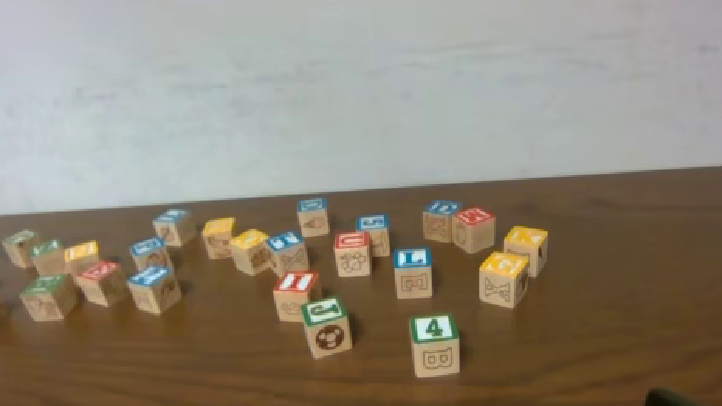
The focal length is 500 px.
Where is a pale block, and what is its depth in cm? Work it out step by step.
Location: (505, 265)
Edge pixels: (503, 253), (503, 306)
Apparent span = 306 - 253 = 53 px
Actual span ≈ 4.1 cm
Depth = focal length · actual span / apparent span = 500 · 4.1 / 53 = 38.7 cm
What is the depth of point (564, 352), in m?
0.346
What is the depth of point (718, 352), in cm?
33.0
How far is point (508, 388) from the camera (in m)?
0.324
